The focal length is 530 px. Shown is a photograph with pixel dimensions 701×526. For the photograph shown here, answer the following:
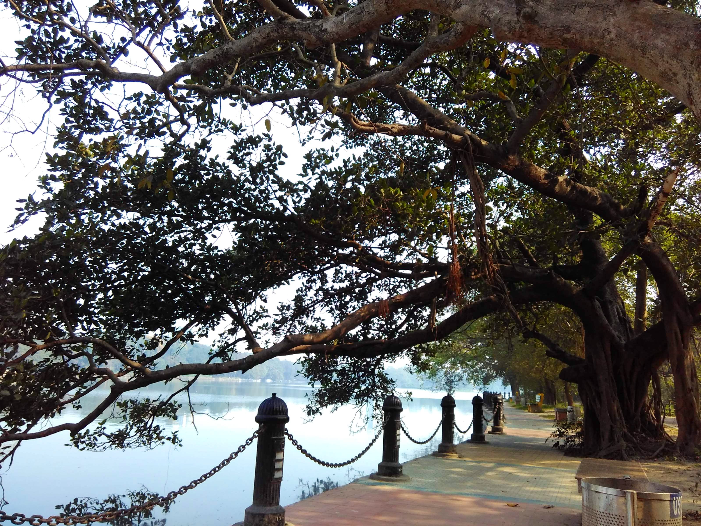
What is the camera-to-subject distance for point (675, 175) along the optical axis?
711 centimetres

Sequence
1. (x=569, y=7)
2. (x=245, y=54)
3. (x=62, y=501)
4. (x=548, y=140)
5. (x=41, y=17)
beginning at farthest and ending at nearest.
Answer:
1. (x=548, y=140)
2. (x=62, y=501)
3. (x=41, y=17)
4. (x=245, y=54)
5. (x=569, y=7)

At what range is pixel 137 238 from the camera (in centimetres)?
779

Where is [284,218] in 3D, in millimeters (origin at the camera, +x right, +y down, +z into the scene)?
(-1076, -718, 8641)

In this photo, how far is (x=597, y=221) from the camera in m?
13.4

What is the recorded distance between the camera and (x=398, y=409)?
8094 millimetres

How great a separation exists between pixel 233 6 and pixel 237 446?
10.3 m

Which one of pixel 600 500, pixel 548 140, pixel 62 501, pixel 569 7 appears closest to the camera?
pixel 569 7

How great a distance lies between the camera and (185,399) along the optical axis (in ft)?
125

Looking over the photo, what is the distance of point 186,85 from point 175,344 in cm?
695

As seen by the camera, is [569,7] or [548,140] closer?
[569,7]

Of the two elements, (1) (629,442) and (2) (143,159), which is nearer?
(2) (143,159)

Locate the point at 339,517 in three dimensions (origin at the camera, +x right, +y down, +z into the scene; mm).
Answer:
(-112, 2630, 5520)

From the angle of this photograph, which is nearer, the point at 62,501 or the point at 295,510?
the point at 295,510

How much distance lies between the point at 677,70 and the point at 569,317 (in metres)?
19.1

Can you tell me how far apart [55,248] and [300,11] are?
489 centimetres

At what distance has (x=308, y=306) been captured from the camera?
36.0 ft

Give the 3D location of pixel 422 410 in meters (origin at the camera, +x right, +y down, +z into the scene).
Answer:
(4.88, 10.06, 36.34)

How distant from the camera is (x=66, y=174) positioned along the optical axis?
7.12 metres

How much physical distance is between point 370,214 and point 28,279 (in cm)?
485

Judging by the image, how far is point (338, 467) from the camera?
726cm

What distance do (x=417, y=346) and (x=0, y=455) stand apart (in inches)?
307

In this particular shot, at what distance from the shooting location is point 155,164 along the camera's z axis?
7266 mm
